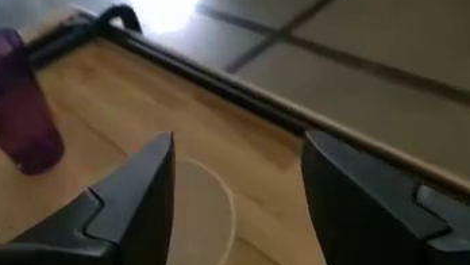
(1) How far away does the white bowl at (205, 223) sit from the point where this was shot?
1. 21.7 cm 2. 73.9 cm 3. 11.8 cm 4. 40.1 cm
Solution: 4.
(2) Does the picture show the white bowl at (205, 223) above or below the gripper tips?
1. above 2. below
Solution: 2.
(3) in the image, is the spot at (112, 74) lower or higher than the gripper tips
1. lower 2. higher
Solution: 2.
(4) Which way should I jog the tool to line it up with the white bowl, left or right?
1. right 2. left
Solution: 2.
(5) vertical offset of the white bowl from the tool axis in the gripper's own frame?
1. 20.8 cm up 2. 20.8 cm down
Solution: 2.
